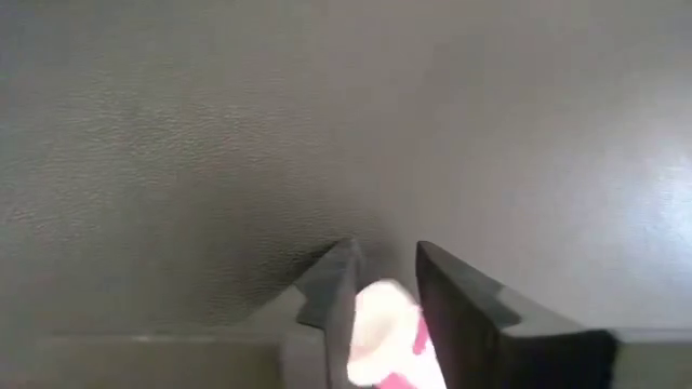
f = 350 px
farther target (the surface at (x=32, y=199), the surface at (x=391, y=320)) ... surface at (x=391, y=320)
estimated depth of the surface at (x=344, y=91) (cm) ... 10
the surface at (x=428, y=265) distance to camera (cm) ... 9
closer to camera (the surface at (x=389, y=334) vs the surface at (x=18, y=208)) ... surface at (x=18, y=208)
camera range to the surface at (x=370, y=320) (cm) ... 10
